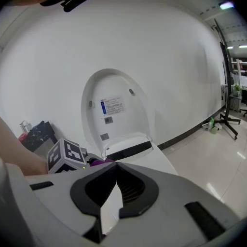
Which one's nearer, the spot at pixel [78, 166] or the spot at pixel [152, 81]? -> the spot at pixel [78, 166]
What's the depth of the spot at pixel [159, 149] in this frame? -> 421 mm
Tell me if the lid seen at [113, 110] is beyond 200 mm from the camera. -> yes
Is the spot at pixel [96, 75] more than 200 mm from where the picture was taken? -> yes
